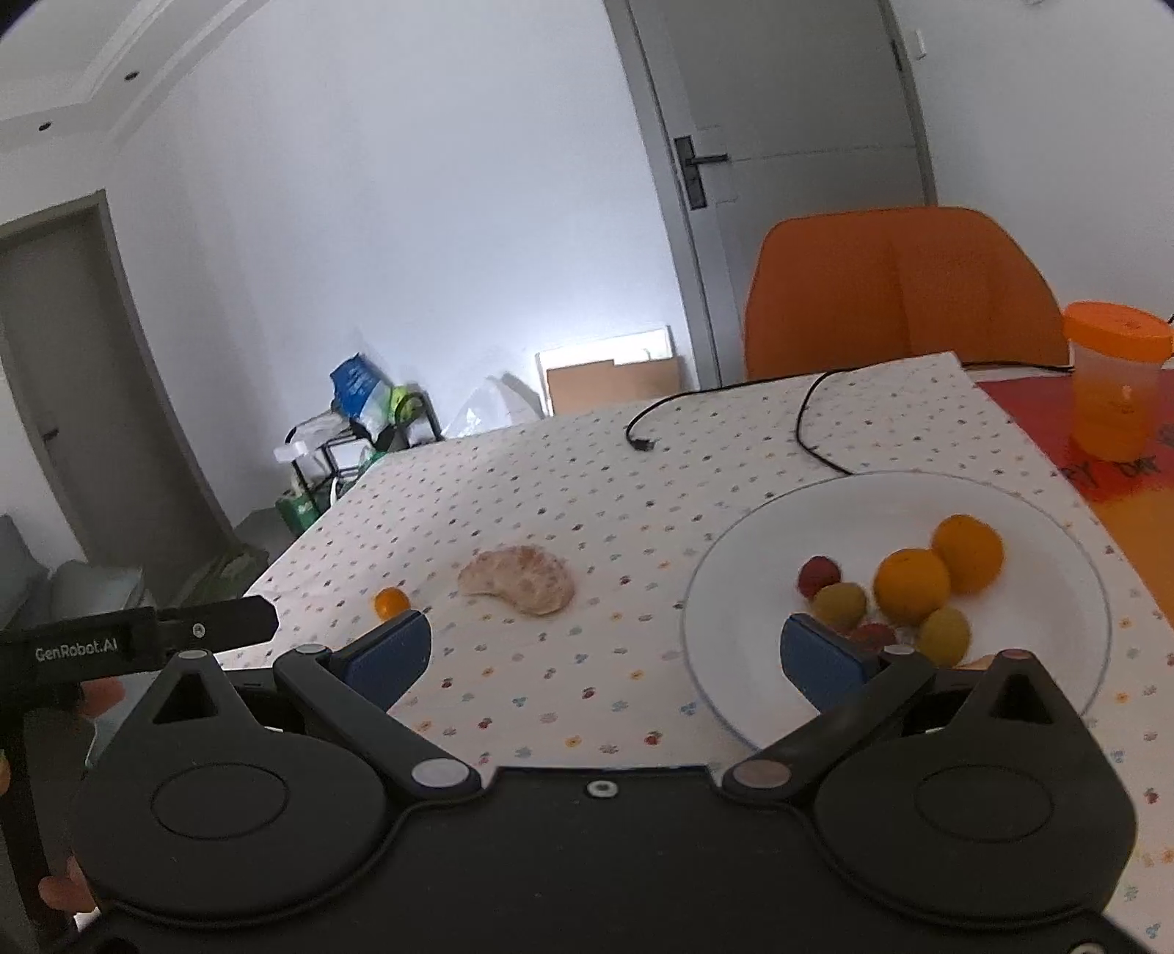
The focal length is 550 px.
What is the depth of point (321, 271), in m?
1.830
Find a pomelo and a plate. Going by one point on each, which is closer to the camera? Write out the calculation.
Pomelo: at (517, 579), depth ≈ 35.2 cm
Plate: at (1037, 587), depth ≈ 20.6 cm
Comparison: 20.6 < 35.2
Closer to the camera: plate
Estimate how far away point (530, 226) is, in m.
1.652
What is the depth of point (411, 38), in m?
1.331
